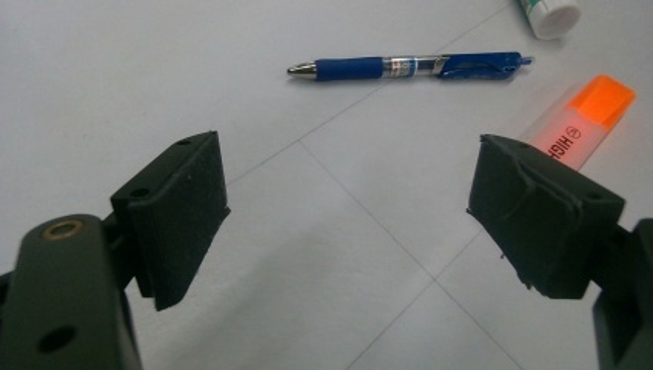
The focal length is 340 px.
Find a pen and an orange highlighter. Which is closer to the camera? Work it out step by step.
Pen: pixel (485, 65), depth ≈ 19.6 cm
Orange highlighter: pixel (579, 125), depth ≈ 16.9 cm
Depths: 16.9 < 19.6
Closer to the camera: orange highlighter
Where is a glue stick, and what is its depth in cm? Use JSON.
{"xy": [553, 14], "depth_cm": 20.8}
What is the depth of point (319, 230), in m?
0.150
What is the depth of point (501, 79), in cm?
20.2
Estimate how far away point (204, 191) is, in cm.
9.3
